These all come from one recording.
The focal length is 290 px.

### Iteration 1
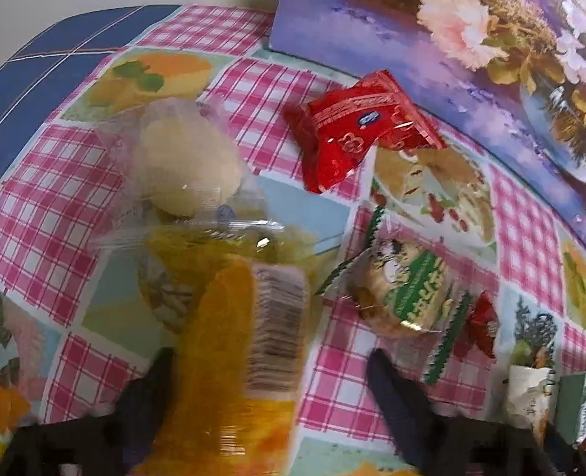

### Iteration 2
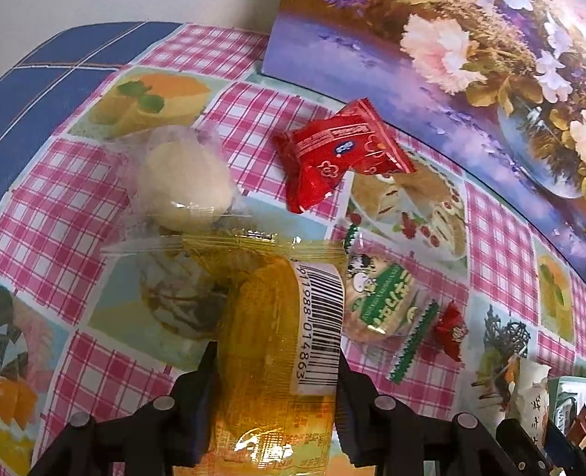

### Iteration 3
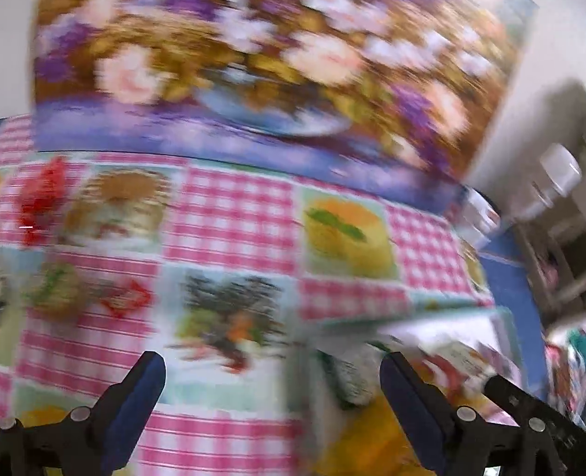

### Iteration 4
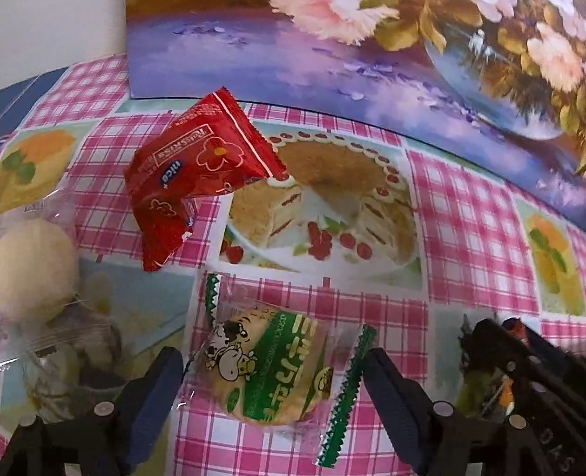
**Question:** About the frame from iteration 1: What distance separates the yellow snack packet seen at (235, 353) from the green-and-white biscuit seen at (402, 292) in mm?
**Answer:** ~83 millimeters

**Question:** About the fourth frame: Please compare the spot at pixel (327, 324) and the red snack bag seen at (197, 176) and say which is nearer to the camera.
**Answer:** The red snack bag seen at (197, 176), I think.

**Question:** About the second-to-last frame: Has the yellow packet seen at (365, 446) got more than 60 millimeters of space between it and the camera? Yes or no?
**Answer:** yes

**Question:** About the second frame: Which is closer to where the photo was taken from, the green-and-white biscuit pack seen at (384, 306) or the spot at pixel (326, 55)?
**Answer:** The green-and-white biscuit pack seen at (384, 306) sits closer.

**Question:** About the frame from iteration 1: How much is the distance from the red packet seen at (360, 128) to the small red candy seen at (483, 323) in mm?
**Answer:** ~126 millimeters

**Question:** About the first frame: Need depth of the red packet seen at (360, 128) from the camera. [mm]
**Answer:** 137 millimeters.

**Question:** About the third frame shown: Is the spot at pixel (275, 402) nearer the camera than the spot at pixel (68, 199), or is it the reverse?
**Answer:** It's the spot at pixel (275, 402).

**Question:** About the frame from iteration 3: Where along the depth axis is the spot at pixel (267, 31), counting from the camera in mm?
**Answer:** Depth: 227 millimeters.

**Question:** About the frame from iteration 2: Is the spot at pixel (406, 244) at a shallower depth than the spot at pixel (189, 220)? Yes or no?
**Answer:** no

